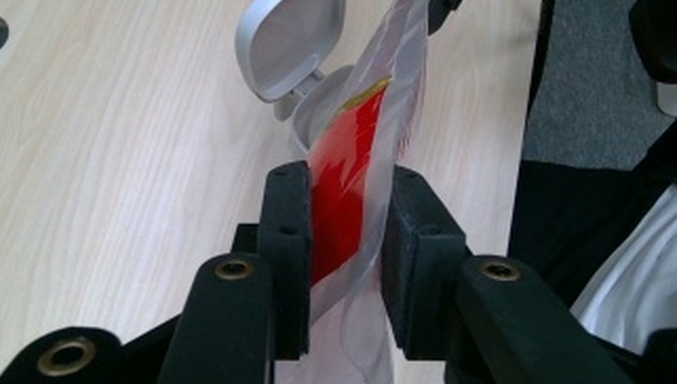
* **range to the pouch at pixel <344, 203>:** 10.0 centimetres
* **closest between the surface at <258, 68> and the surface at <182, 214>:** the surface at <258, 68>
* **how much farther the surface at <612, 114> is than the surface at <127, 36>:** 66.5 centimetres
* **range to the surface at <420, 294>:** 8.6 centimetres
